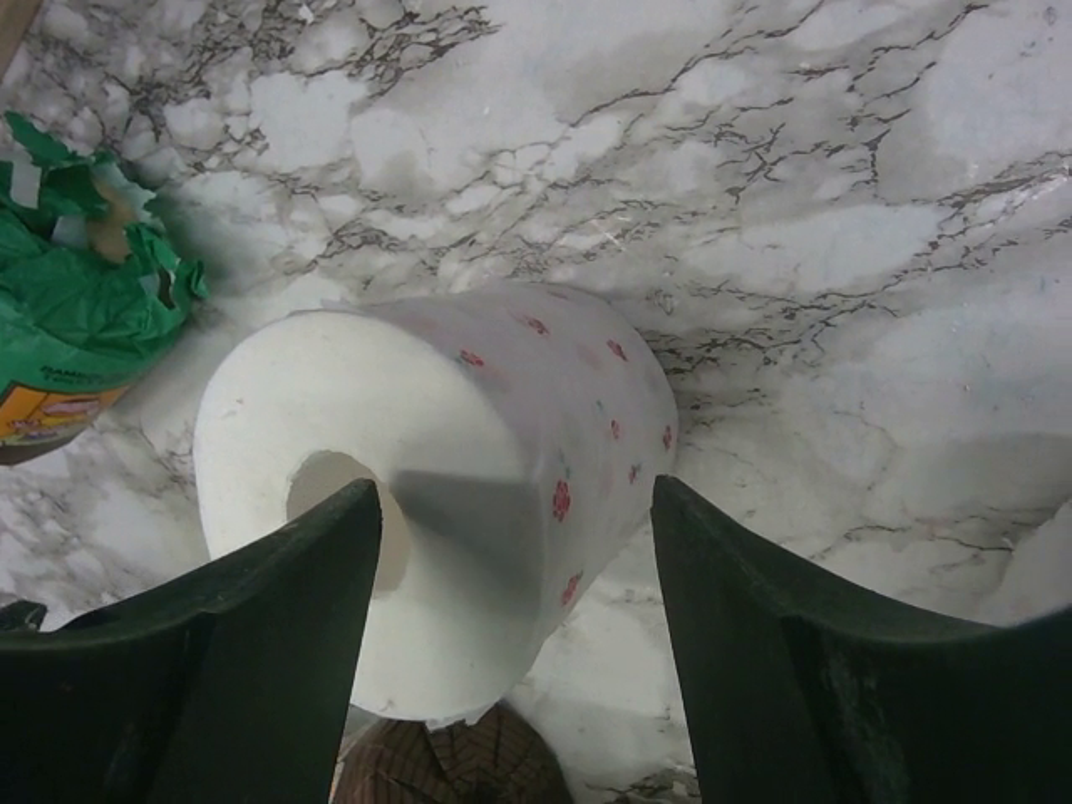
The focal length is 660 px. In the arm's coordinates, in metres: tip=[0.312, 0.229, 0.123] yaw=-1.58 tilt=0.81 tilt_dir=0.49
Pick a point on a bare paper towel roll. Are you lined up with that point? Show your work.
Bare paper towel roll: at (508, 411)
Going straight down, the gripper lands at: (513, 492)
Offset right in the image ≈ 0.001 m
Offset up in the image ≈ 0.019 m
Image right, in the arm's axes = (cos(yaw), sin(yaw)) = (cos(-1.58), sin(-1.58)) = (-0.009, -1.000)
Image up, in the arm's axes = (-sin(yaw), cos(yaw)) = (1.000, -0.009)
Move = offset right × image right + offset up × image up = 0.001 × (-0.009, -1.000) + 0.019 × (1.000, -0.009) = (0.019, -0.001) m
New position = tip + move = (0.312, 0.229) + (0.019, -0.001) = (0.331, 0.228) m
Distance to move = √(0.019² + (-0.001)²) = 0.019 m
Lined up (within 0.02 m)? 0.019 < 0.02, so yes
